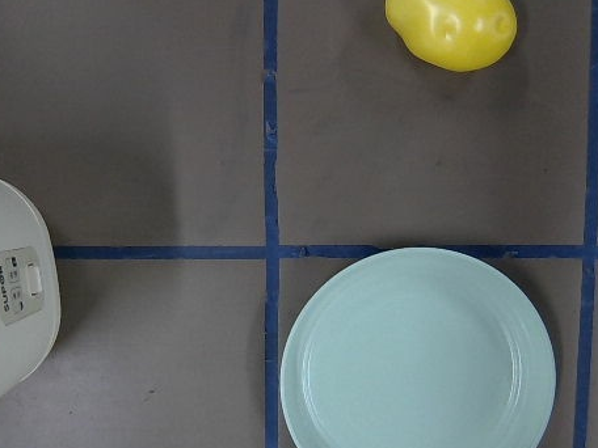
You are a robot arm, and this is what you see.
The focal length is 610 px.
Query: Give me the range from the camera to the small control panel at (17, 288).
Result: 14.2 inches.
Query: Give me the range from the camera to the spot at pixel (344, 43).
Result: 18.2 inches.
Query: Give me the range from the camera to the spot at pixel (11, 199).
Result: 15.8 inches.
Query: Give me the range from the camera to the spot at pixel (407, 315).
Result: 18.3 inches.
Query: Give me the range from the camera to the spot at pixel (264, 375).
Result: 18.6 inches.
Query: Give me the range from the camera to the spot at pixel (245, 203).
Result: 18.3 inches.
